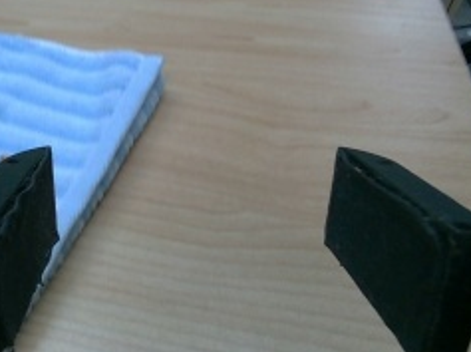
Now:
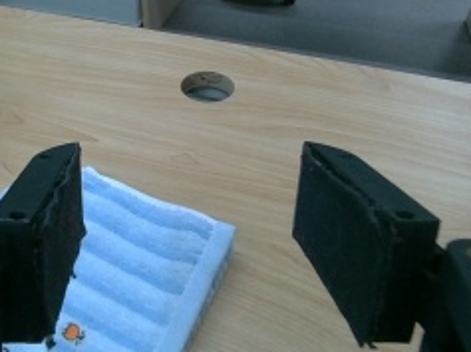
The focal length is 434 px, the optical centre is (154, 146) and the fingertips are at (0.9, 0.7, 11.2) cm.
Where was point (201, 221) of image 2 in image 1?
[130, 57]
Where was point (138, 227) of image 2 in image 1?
[68, 76]
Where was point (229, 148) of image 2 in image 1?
[162, 15]
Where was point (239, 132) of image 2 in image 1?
[172, 2]
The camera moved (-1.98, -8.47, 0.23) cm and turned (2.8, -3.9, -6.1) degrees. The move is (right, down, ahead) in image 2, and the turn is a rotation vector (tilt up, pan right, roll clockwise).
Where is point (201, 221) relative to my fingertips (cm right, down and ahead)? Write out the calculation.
Match in image 1: (130, 57)
Lens distortion: small
Without the rotation = (130, 57) rotated by (-2.8, 3.9, 6.1) degrees = (168, 78)
Disparity in y = 78 - 221 = -143 px
Pixels from centre = 78 - 146 = -68 px
Depth = (focal length × move down - pixels from centre × move ahead) / disparity = (434 × (-8.47) - (-68) × 0.23) / (-143) = (-3675.98 - (-15.64)) / (-143) = -3660.34 / (-143) = 25.6 cm
Right of the camera = (x - centre x) × depth / focal length = (201 - 154) × 25.6 / 434 = 2.8 cm
Down from the camera = (y - centre y) × depth / focal length = (221 - 146) × 25.6 / 434 = 4.4 cm
Offset = (right, down, depth) - fingertips = (2.8, 4.4, 25.6) - (0.9, 0.7, 11.2) = (1.9, 3.7, 14.4) cm
Between the fingers? no
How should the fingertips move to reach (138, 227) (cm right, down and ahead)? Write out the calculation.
Match in image 1: (68, 76)
Lens distortion: small
Without the rotation = (68, 76) rotated by (-2.8, 3.9, 6.1) degrees = (105, 91)
Disparity in y = 91 - 227 = -136 px
Pixels from centre = 91 - 146 = -55 px
Depth = (focal length × move down - pixels from centre × move ahead) / disparity = (434 × (-8.47) - (-55) × 0.23) / (-136) = (-3675.98 - (-12.65)) / (-136) = -3663.33 / (-136) = 26.9 cm
Right of the camera = (x - centre x) × depth / focal length = (138 - 154) × 26.9 / 434 = -1.0 cm
Down from the camera = (y - centre y) × depth / focal length = (227 - 146) × 26.9 / 434 = 5.0 cm
Offset = (right, down, depth) - fingertips = (-1.0, 5.0, 26.9) - (0.9, 0.7, 11.2) = (-1.9, 4.3, 15.7) cm
Between the fingers? no
